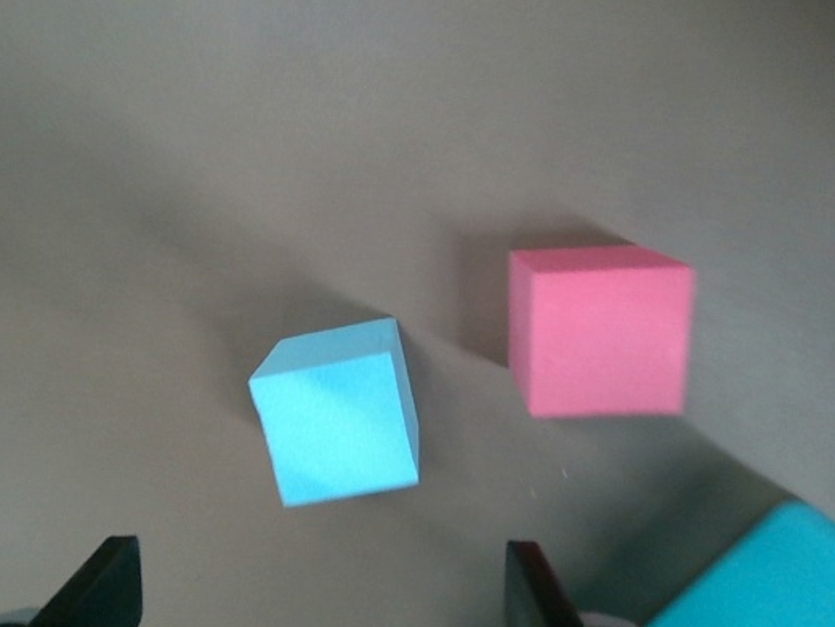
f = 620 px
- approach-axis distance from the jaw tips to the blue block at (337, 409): 9 cm
